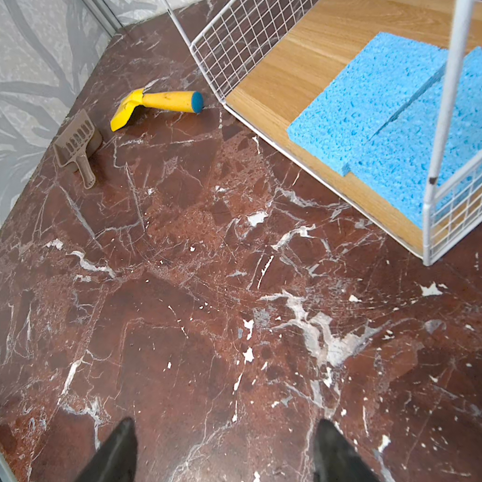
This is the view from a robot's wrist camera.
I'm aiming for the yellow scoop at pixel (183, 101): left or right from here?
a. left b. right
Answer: a. left
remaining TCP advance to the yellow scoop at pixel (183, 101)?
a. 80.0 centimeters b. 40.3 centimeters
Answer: b. 40.3 centimeters
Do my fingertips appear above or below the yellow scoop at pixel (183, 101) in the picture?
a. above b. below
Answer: b. below
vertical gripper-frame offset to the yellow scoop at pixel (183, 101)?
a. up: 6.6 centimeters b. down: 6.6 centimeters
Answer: a. up: 6.6 centimeters
